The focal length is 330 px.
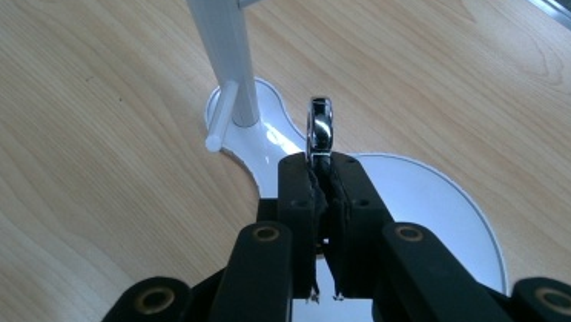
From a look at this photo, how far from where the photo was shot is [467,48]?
0.27 m

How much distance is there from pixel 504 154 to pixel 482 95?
4.8cm

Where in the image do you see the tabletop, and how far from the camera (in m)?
[79,167], 0.245 m

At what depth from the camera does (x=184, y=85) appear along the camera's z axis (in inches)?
10.17

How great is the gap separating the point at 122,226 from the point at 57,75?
0.13 m

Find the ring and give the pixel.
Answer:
(320, 128)

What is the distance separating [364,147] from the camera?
0.25 meters

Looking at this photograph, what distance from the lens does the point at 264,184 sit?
230 millimetres

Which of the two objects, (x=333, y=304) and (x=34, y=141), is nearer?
(x=333, y=304)

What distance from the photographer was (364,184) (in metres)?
0.09

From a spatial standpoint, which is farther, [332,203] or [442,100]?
[442,100]

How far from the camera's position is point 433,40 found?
26.8 cm

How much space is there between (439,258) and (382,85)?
8.54 inches

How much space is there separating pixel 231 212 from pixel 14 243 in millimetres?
153

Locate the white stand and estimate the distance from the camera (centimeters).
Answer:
[424, 200], 23.0 centimeters

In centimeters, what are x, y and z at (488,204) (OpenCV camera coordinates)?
(14.9, 3.2, 24.1)

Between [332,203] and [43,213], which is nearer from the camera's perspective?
[332,203]

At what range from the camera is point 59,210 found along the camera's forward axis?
238 mm

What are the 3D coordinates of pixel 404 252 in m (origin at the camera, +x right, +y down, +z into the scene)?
(0.023, 0.018, 0.065)

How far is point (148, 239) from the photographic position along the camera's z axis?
0.23 metres
